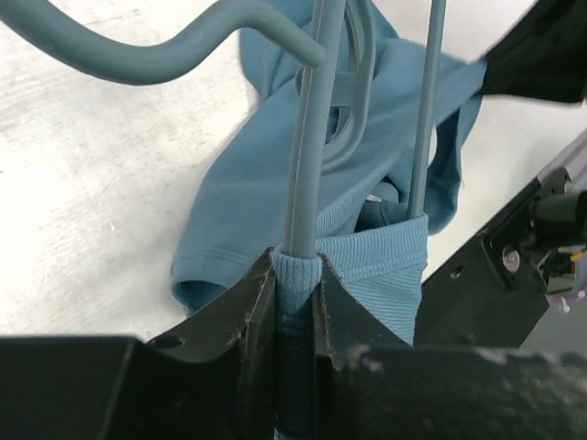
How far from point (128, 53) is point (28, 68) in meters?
0.255

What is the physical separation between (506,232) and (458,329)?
0.430 feet

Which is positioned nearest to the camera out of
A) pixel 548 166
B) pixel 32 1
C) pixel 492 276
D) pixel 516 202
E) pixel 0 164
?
pixel 32 1

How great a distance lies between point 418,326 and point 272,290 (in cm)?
33.8

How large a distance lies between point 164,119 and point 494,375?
32.3 cm

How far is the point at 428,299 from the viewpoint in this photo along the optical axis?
42.1 cm

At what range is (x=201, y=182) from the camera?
1.083 ft

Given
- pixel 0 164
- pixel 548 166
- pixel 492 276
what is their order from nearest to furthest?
pixel 0 164
pixel 492 276
pixel 548 166

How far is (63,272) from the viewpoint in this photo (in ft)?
0.918

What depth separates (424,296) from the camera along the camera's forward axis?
41.9 cm

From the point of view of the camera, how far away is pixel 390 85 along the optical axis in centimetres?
33.5

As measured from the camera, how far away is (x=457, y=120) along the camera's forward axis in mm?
333

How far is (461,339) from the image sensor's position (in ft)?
1.416

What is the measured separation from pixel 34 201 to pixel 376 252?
22.6 cm

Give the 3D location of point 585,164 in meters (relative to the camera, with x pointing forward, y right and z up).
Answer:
(0.597, 0.416, 0.079)

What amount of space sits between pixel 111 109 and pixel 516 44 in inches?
11.11

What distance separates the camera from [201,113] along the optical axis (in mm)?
338

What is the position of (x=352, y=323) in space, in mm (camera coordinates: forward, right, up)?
(86, 12, -20)

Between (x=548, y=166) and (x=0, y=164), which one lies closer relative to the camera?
(x=0, y=164)

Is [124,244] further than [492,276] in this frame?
No

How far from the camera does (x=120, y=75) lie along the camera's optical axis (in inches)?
3.33

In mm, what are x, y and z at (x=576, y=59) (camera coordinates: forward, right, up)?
(264, 179, 102)

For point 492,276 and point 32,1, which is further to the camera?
point 492,276
